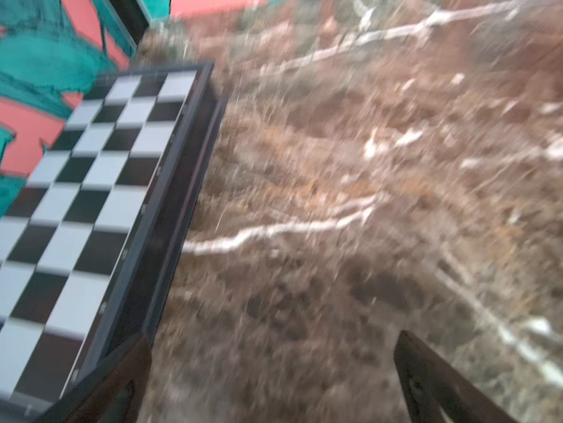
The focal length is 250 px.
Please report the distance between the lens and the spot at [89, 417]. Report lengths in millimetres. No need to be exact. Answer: 65 mm
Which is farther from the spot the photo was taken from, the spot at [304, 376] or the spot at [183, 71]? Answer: The spot at [183, 71]
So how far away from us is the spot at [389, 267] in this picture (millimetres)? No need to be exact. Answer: 152 mm
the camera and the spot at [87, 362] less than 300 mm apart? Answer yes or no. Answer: Yes
